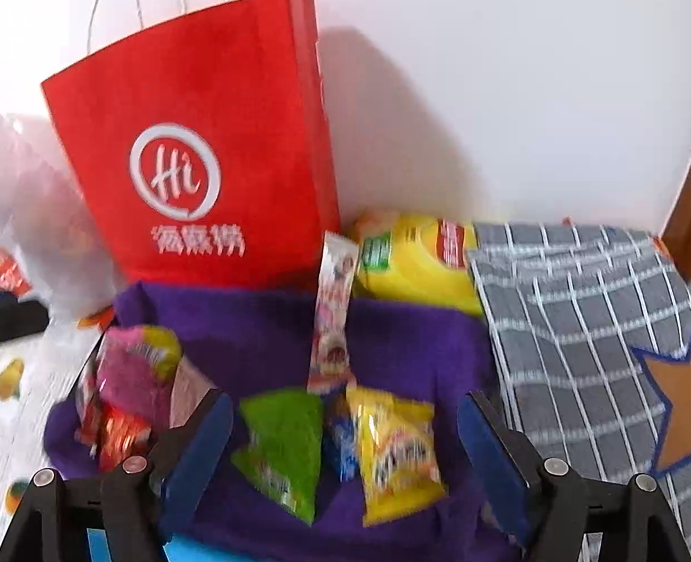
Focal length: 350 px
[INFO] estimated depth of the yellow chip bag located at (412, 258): 0.311 m
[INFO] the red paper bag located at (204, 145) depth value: 0.214 m
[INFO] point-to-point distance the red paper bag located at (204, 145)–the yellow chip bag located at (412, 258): 0.199 m
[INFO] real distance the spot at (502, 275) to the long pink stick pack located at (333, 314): 0.142 m
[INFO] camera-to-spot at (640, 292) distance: 0.247 m
